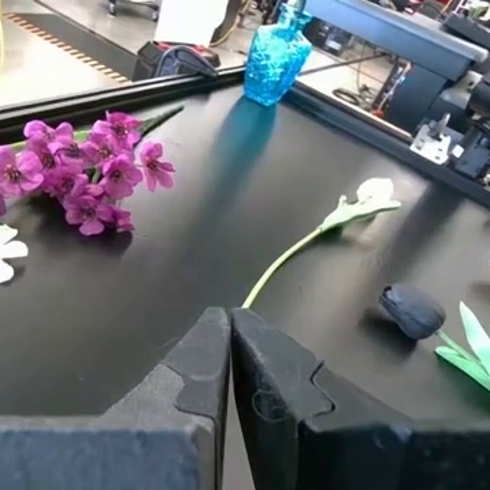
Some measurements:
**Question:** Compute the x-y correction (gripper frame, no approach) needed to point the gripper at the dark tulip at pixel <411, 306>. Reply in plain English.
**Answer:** Aligning the claw with the dark tulip at pixel <411, 306> in the gripper frame takes 15 cm to the right and 9 cm down.

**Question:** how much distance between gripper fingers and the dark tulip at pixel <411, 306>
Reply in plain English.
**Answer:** From the fingertips, the distance to the dark tulip at pixel <411, 306> comes to 25 cm.

